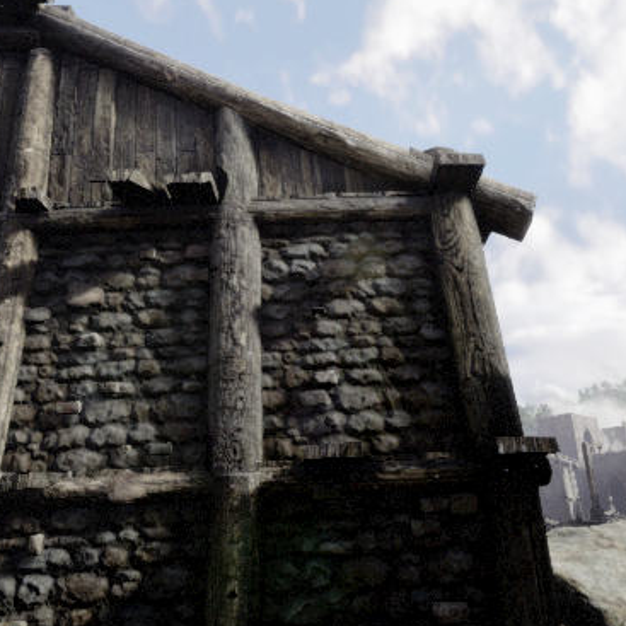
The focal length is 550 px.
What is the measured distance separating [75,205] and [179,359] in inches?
85.5

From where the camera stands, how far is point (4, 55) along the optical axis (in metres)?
7.19

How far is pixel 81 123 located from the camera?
677cm

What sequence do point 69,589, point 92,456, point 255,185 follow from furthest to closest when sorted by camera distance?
point 255,185, point 92,456, point 69,589

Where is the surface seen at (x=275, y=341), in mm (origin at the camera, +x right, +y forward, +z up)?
(-364, 5505, -296)

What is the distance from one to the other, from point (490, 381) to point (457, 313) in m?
0.77

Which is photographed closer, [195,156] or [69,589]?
[69,589]

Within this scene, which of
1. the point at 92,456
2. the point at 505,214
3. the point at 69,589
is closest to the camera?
the point at 69,589

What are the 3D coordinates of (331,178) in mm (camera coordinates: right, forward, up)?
(231, 6336, 1544)

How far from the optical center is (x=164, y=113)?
22.3 ft

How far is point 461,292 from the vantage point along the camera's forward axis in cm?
544

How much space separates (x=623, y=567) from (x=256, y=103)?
12.0 m

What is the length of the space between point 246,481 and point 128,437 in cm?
125

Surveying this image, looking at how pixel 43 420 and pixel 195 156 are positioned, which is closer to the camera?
pixel 43 420

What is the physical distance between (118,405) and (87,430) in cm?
35

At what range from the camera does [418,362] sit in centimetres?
536

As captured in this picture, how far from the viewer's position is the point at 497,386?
4985mm

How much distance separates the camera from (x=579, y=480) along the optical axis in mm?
55217

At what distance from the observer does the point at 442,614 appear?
436 cm

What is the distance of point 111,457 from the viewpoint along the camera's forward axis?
514cm

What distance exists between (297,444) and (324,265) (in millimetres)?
1919

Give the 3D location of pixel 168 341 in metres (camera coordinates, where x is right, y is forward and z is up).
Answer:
(-1.45, 5.60, -0.30)

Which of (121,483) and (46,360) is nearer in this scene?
(121,483)
